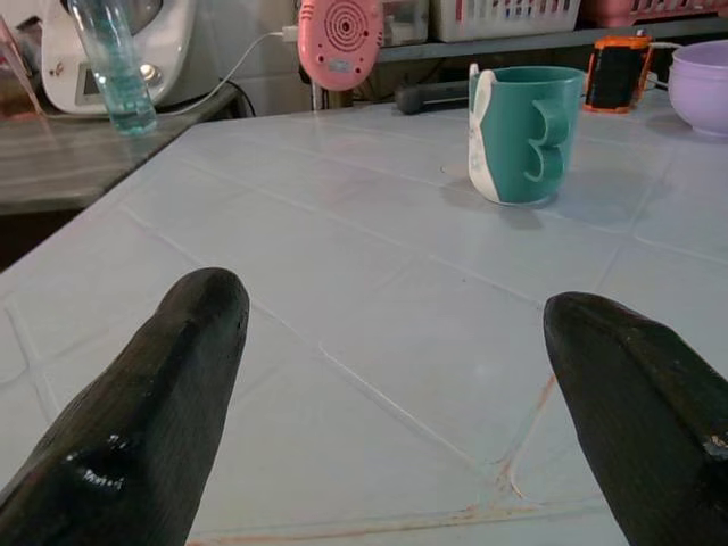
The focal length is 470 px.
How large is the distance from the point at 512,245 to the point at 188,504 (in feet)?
0.893

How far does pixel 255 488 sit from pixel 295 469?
1.5cm

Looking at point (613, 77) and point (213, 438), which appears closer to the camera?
point (213, 438)

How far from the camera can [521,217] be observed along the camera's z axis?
0.343 meters

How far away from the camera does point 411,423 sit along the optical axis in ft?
0.607

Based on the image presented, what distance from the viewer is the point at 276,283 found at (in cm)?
28.6

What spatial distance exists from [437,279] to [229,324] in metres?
0.201

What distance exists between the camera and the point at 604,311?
8.6cm

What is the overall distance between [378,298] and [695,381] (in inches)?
8.03

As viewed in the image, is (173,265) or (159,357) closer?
(159,357)

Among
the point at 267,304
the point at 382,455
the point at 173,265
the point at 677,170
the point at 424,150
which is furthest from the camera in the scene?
the point at 424,150

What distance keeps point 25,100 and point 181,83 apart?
40.2cm

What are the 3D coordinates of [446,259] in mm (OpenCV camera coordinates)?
(50, -7, 298)

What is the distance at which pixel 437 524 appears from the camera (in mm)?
149

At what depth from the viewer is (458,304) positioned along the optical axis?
25.4 cm

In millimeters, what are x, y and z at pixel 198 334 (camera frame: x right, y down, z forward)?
(-28, 11, 75)

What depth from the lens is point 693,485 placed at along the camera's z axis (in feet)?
0.197

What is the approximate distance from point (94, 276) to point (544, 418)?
297 mm

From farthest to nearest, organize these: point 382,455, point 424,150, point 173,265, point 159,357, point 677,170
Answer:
point 424,150 > point 677,170 > point 173,265 > point 382,455 > point 159,357

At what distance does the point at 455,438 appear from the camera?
0.582 ft

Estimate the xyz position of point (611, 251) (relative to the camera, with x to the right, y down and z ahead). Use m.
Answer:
(0.154, -0.012, 0.292)

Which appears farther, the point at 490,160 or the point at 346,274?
the point at 490,160

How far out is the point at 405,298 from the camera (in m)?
0.263
